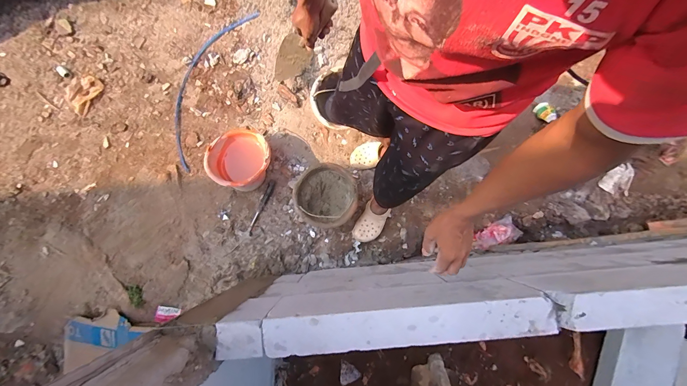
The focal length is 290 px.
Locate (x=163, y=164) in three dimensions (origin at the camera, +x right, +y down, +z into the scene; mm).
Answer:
(-782, -123, 1259)

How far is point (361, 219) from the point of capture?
1.216 meters

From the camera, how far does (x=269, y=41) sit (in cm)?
130.5

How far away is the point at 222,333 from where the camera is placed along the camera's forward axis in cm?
59.0

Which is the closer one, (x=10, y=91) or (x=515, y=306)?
(x=515, y=306)

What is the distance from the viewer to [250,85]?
1.337 metres

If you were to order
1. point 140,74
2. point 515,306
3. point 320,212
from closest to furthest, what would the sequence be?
point 515,306 → point 320,212 → point 140,74

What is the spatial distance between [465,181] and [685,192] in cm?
90.3

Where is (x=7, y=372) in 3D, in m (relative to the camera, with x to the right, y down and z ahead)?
(-1.266, 0.676, 1.092)

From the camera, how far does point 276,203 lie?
1.253 m

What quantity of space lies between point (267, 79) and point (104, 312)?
1133 millimetres

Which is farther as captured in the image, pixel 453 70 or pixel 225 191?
pixel 225 191

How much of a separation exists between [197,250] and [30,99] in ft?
3.431

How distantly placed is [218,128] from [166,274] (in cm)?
64.1

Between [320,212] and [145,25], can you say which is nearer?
[320,212]

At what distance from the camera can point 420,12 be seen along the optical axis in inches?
9.46

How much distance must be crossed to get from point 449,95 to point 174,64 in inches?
54.61

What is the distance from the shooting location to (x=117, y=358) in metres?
0.488

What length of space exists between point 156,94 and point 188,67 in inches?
7.34

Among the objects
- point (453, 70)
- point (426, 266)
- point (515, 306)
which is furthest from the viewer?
point (426, 266)

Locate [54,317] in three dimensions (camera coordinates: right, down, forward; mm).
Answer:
(-1141, 493, 1147)

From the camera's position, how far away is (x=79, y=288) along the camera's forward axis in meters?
1.143

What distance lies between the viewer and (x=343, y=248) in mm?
1237
